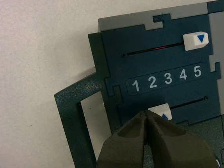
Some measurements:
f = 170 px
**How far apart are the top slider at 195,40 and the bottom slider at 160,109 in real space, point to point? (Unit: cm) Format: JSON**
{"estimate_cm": 6.4}

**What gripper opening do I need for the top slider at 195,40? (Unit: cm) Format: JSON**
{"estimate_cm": 1.3}

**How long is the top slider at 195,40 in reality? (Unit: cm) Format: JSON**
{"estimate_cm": 2.0}

